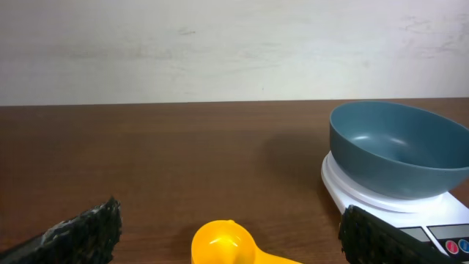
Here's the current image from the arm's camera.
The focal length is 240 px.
Question: Horizontal and vertical move so the jaws point at the scale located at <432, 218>? Spell it out.
Answer: Right nine inches and down six inches.

Question: How distant is the yellow scoop from the gripper fingertips? Spell it out.
Answer: Seven inches.

Question: The bowl located at <399, 146> closer than 6.9 inches to the fingertips?
Answer: No.

Question: Advance the TCP 2 inches along its approach direction: would it remain short of the scale?
Answer: Yes.

